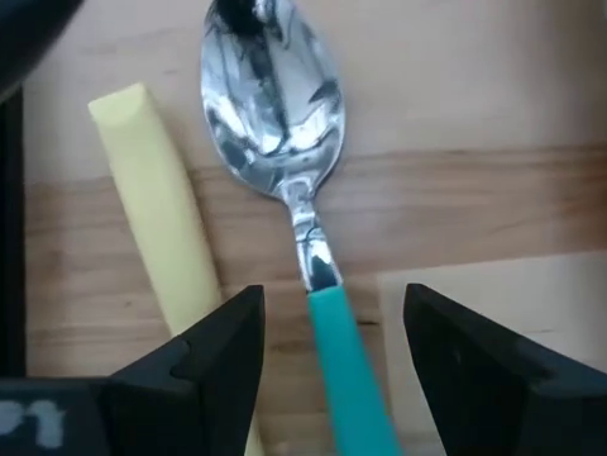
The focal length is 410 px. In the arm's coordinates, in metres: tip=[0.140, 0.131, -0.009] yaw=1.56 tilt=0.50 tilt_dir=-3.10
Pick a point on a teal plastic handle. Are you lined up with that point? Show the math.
Teal plastic handle: at (362, 422)
Where the gripper would land: (338, 303)
Gap right in the picture ≈ 0.005 m
Gap up in the picture ≈ -0.030 m
Picture right, in the arm's axes = (cos(yaw), sin(yaw)) = (cos(1.56), sin(1.56)) = (0.011, 1.000)
Picture up, in the arm's axes = (-sin(yaw), cos(yaw)) = (-1.000, 0.011)
Move = gap right * picture right + gap up * picture up = 0.005 * (0.011, 1.000) + (-0.030) * (-1.000, 0.011) = (0.030, 0.005) m
Goal = tip + move = (0.140, 0.131) + (0.030, 0.005) = (0.170, 0.136) m
Distance to move = sqrt(0.030^2 + 0.005^2) = 0.030 m
Lined up (within 0.02 m)? 0.030 >= 0.02, so no
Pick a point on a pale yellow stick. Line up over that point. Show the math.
Pale yellow stick: at (151, 177)
Where the gripper would land: (338, 303)
Gap right in the picture ≈ -0.053 m
Gap up in the picture ≈ 0.035 m
Picture right, in the arm's axes = (cos(yaw), sin(yaw)) = (cos(1.56), sin(1.56)) = (0.011, 1.000)
Picture up, in the arm's axes = (-sin(yaw), cos(yaw)) = (-1.000, 0.011)
Move = gap right * picture right + gap up * picture up = -0.053 * (0.011, 1.000) + 0.035 * (-1.000, 0.011) = (-0.036, -0.053) m
Goal = tip + move = (0.140, 0.131) + (-0.036, -0.053) = (0.104, 0.078) m
Distance to move = sqrt((-0.036)^2 + (-0.053)^2) = 0.064 m
Already lined up (within 0.02 m)? 0.064 >= 0.02, so no
